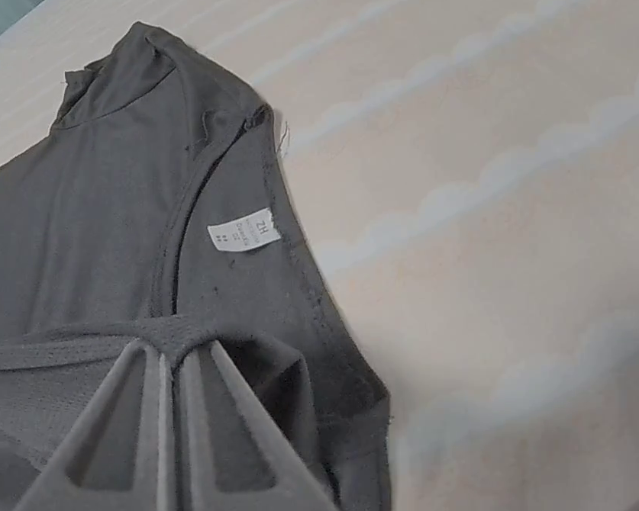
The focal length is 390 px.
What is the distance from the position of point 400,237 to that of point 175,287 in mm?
110

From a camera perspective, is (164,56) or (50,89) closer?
(164,56)

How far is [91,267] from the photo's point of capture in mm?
221

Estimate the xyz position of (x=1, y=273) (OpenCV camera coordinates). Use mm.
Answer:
(-237, 30, 245)

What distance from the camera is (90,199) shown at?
0.256m

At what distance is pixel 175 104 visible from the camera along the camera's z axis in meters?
0.275

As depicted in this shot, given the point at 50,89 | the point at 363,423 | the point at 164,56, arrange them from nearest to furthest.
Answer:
1. the point at 363,423
2. the point at 164,56
3. the point at 50,89

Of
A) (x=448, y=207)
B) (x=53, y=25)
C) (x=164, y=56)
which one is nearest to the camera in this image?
(x=448, y=207)

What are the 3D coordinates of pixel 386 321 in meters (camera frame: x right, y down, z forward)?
(0.026, 0.025, 0.161)

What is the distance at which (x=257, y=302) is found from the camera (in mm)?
181

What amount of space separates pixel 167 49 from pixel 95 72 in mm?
135

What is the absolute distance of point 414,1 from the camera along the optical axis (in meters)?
0.240

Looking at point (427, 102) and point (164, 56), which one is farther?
point (164, 56)

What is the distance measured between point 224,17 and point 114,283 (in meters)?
0.274

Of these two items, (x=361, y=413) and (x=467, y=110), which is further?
(x=467, y=110)

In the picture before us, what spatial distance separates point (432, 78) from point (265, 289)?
13.9cm

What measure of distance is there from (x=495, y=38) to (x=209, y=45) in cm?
23.2

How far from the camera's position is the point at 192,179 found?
22.6cm

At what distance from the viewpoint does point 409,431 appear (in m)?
0.140

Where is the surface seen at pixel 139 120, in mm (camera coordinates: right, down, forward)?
(-142, -107, 285)

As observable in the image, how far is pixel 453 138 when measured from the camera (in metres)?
0.187

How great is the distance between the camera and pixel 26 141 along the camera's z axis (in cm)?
36.0

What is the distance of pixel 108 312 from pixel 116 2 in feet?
1.933
